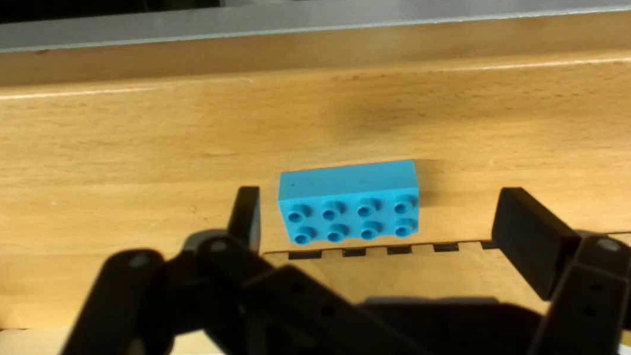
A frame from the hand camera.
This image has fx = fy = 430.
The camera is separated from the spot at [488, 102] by 0.182 meters.
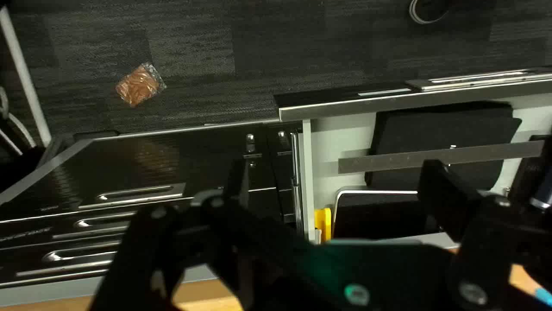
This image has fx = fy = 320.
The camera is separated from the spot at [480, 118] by 0.451 meters.
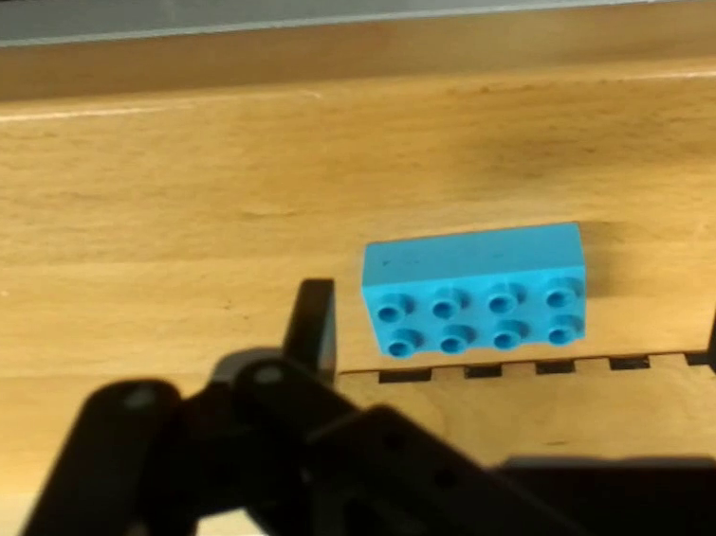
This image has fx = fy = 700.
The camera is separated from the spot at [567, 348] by 0.240 meters.
